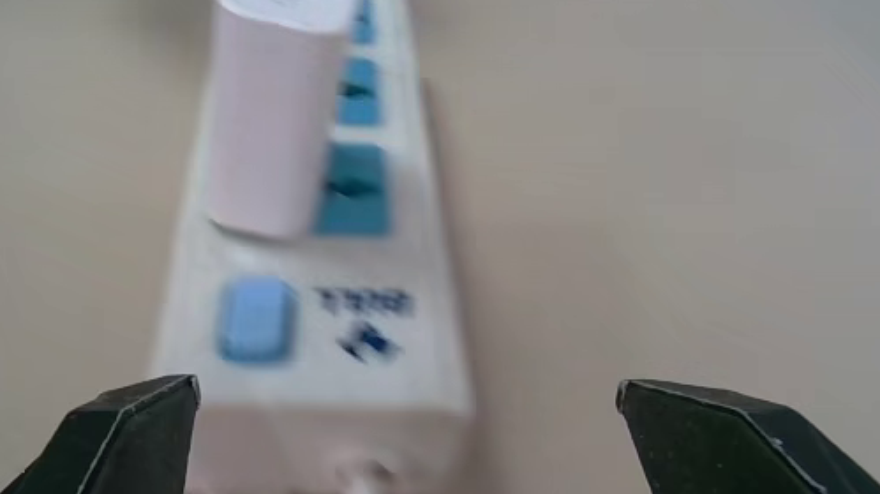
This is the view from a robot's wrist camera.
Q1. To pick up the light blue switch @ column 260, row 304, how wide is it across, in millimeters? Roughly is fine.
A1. 14 millimeters

